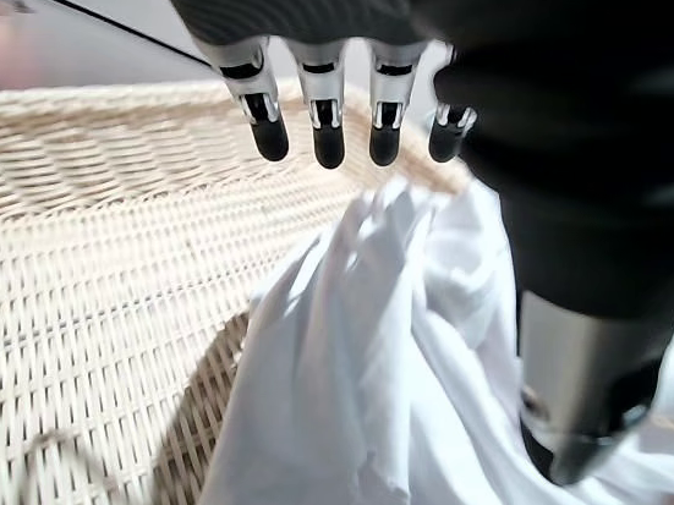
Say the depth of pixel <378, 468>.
It's about 6 inches away.
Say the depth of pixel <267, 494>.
It's about 6 inches away.
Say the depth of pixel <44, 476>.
It's about 7 inches away.
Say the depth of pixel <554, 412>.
It's about 3 inches away.
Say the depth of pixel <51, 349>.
It's about 8 inches away.
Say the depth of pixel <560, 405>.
It's about 3 inches away.
